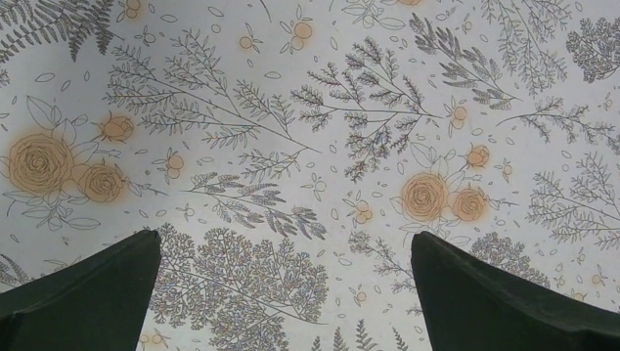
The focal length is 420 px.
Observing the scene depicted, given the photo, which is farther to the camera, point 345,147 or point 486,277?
point 345,147

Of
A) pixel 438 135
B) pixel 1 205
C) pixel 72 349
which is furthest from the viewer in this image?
pixel 438 135

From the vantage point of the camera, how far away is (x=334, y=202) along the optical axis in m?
0.32

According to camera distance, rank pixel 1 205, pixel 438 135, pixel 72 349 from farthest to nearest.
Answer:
1. pixel 438 135
2. pixel 1 205
3. pixel 72 349

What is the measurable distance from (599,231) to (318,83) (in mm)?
283

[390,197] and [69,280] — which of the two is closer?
[69,280]

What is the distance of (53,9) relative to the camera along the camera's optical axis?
0.27 metres

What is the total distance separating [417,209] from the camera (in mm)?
336

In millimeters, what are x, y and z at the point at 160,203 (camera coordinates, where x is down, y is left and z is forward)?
(20, 106, 292)

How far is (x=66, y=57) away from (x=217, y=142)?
0.11 meters

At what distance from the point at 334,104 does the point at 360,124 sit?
25 mm

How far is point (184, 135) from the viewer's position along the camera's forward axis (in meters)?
0.29

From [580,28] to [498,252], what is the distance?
197mm

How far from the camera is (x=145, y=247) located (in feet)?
0.43

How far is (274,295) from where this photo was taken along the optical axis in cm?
31.6

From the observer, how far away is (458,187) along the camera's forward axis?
13.49 inches

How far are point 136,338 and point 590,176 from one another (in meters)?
0.39

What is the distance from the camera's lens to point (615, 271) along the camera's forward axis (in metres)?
0.39

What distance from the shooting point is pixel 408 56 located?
12.77 inches

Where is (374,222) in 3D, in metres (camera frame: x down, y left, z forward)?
(0.037, -0.049, 0.329)

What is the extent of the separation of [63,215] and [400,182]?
246 millimetres

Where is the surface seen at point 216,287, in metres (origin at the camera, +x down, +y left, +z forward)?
(0.083, 0.069, 0.306)
